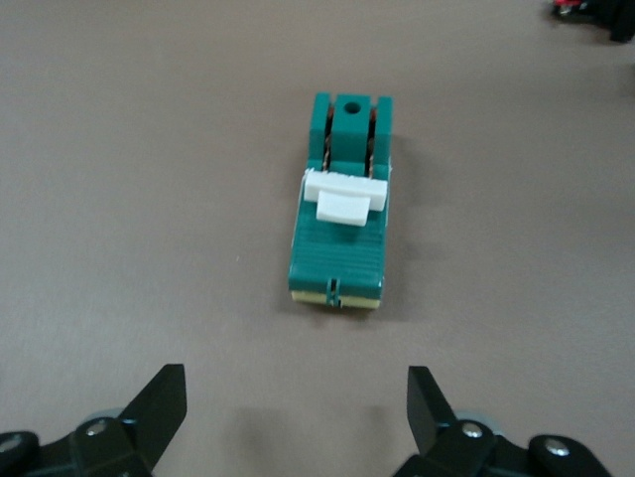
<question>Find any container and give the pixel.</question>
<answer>Not in frame</answer>
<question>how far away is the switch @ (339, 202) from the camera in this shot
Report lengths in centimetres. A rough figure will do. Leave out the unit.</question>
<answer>17</answer>
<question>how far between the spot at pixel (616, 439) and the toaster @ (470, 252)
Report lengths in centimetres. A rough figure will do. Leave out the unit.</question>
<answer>Not in the image</answer>
